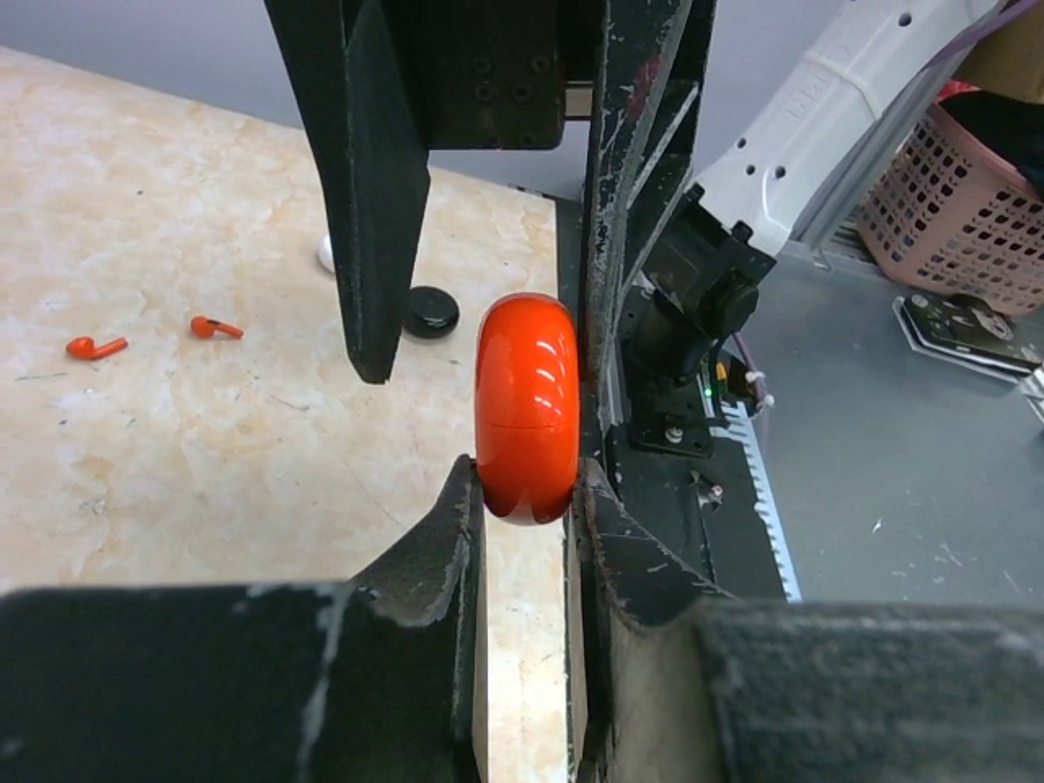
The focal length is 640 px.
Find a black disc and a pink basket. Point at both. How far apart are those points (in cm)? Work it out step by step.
Black disc: at (433, 317), depth ≈ 48.8 cm
Pink basket: at (951, 221), depth ≈ 72.2 cm
Difference across the image ≈ 57.4 cm
Depth difference = 72.2 − 48.8 = 23.4 cm
Distance = √(difference across the image² + depth difference²) = √(57.4² + 23.4²) = 62.0 cm
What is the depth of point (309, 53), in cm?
12.3
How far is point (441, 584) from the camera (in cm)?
8.4
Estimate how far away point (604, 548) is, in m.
0.10
